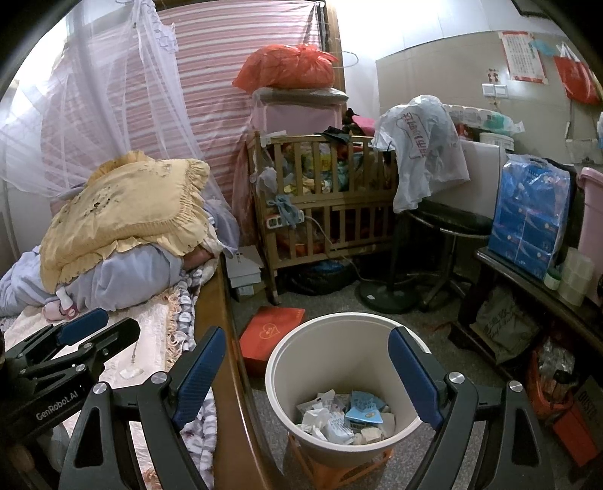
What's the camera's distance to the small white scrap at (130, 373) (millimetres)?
300
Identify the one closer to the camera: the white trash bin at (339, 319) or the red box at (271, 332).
white trash bin
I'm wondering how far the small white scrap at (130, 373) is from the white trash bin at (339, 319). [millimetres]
412
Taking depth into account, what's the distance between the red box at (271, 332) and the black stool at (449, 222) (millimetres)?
858
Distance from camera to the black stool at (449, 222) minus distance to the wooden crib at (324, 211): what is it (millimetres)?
-278
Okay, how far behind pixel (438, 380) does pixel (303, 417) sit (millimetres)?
337
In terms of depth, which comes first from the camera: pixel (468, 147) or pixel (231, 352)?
pixel (231, 352)
